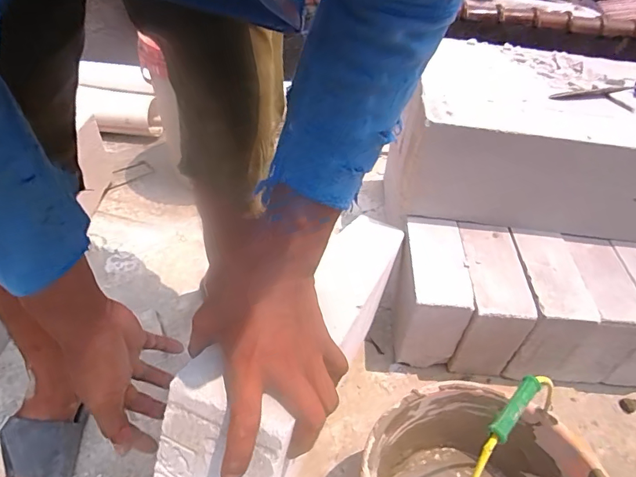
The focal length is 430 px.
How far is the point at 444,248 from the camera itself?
2.589 feet

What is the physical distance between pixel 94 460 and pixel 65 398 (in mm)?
117

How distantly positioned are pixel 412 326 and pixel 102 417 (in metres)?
0.51

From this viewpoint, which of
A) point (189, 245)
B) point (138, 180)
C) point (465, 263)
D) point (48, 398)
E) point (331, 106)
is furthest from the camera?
point (138, 180)

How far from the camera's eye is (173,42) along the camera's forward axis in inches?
19.92

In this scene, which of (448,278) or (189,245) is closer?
(448,278)

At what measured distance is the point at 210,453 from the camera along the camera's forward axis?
33.8 cm

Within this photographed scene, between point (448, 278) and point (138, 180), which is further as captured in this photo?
point (138, 180)

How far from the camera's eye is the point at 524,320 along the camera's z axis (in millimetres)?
697

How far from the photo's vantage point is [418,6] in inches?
11.14

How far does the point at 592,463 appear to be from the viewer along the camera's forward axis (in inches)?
20.57

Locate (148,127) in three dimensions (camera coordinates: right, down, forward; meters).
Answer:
(-0.502, -0.329, 1.309)

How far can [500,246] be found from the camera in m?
0.80

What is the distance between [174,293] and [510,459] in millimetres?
688

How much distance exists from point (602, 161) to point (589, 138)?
80 mm

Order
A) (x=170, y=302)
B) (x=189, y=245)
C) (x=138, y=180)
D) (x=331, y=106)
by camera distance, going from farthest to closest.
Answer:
1. (x=138, y=180)
2. (x=189, y=245)
3. (x=170, y=302)
4. (x=331, y=106)

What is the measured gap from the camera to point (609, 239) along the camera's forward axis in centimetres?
81.8

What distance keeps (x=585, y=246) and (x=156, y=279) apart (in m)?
0.89

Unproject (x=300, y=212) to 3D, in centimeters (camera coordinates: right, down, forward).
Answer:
(-1.3, -2.1, 33.8)

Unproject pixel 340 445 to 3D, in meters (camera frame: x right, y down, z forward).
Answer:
(0.039, 0.351, 0.733)

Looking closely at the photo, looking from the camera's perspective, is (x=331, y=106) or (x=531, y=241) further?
(x=531, y=241)

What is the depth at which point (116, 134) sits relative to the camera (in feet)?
4.30

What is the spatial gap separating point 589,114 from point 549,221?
0.668 ft
